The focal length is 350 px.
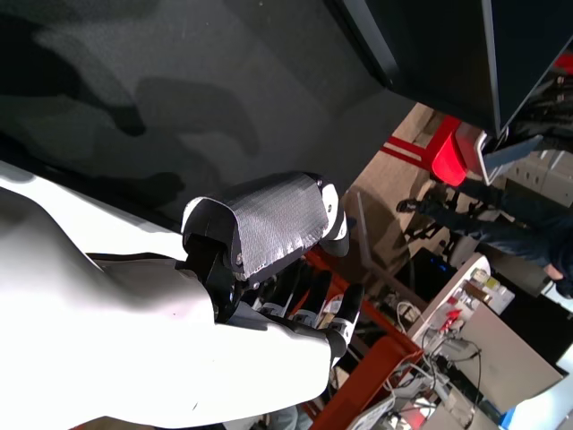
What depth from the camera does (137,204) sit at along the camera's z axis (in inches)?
9.07

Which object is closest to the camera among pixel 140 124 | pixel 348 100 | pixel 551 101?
pixel 140 124

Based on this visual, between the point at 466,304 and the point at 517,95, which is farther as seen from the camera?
the point at 466,304

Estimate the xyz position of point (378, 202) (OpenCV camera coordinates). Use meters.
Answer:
(0.509, -0.080, 2.013)

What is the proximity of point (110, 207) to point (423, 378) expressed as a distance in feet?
4.297

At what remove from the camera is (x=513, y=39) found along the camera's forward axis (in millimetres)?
289

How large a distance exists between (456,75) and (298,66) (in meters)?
0.115

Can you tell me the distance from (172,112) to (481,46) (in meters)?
0.186

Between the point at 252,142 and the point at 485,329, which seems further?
the point at 485,329

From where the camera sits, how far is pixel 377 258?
2.486m

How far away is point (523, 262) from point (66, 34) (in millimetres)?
2885

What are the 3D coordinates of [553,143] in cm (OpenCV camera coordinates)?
(86.3, -23.8, 113.4)

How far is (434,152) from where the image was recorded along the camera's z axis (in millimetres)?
1097

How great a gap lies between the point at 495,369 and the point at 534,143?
82.7 cm

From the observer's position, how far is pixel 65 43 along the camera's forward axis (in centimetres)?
15.9

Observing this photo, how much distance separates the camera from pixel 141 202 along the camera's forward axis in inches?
9.12

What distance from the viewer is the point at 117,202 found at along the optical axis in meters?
0.218

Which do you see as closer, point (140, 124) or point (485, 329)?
point (140, 124)

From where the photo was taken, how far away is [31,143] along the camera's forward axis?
0.172 m

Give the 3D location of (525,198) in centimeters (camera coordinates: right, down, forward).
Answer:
(134.8, -10.5, 198.9)

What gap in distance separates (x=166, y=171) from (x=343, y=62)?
0.554 feet

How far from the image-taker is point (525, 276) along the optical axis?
2.428m

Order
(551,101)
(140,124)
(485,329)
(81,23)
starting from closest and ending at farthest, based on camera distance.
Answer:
(81,23)
(140,124)
(551,101)
(485,329)
